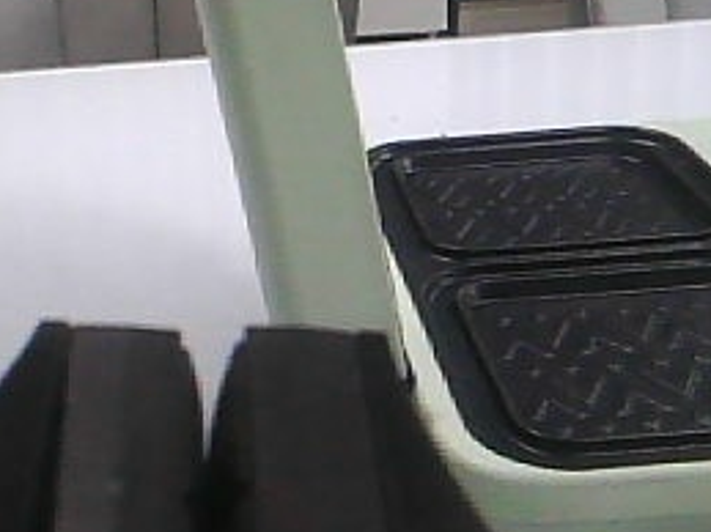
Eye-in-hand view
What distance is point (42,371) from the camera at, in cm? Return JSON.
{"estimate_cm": 10.8}
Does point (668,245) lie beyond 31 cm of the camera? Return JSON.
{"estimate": true}
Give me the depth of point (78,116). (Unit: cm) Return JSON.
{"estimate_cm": 84.3}
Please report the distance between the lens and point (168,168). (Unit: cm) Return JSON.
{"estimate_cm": 75.2}
